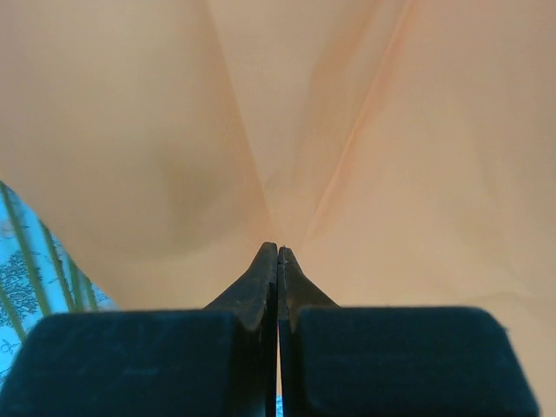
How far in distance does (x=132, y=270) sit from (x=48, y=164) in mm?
109

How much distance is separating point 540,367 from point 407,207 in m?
0.18

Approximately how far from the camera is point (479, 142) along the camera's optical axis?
300mm

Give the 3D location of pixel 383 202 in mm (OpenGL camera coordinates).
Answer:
(92, 5, -287)

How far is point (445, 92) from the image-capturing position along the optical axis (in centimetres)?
30.1

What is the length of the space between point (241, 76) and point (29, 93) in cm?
17.3

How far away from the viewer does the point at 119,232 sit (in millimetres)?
270

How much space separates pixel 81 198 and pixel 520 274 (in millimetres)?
375

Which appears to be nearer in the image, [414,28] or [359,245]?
[359,245]

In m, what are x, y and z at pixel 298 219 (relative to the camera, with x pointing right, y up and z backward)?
(0.020, -0.008, -0.281)

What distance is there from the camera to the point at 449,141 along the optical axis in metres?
0.30

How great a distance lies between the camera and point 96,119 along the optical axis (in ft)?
0.91

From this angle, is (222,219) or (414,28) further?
(414,28)

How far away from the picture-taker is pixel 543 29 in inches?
12.37

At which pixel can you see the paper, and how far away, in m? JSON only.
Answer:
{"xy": [373, 130], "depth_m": 0.292}

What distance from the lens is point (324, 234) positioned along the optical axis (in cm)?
28.1

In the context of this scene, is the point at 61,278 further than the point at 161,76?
No

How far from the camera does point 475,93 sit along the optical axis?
30.3 centimetres
